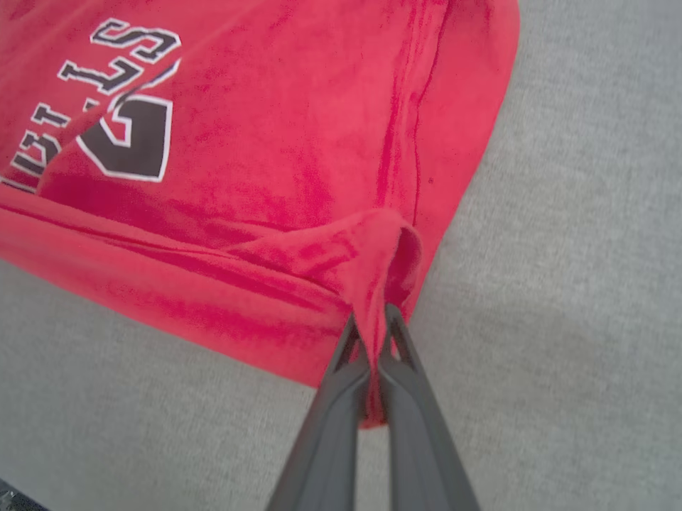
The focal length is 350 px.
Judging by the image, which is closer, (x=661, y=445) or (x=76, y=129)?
(x=661, y=445)

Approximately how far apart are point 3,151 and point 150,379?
17.5 centimetres

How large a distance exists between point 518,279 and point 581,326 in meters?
0.035

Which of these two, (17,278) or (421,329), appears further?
(17,278)

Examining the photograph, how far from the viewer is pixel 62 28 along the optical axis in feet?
0.776

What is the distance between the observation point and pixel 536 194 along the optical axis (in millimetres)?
170

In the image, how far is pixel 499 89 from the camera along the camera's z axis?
0.578 ft

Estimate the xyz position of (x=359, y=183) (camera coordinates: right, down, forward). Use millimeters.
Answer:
(9, -36, 176)

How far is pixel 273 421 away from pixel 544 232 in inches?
6.50

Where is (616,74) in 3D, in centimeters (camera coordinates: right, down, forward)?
(15.5, -10.2, 18.1)

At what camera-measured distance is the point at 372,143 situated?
0.589 feet

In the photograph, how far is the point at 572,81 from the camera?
7.20 inches

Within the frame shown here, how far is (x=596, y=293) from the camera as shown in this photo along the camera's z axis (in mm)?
156

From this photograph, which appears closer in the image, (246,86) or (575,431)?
(575,431)

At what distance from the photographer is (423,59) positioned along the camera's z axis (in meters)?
0.182

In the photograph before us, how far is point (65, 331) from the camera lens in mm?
214

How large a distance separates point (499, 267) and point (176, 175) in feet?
0.580

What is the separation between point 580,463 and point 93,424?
254 millimetres

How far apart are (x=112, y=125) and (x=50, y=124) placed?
5.6 cm

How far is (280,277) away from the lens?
0.154m

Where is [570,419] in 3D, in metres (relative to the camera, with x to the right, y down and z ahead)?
(0.103, 0.074, 0.149)
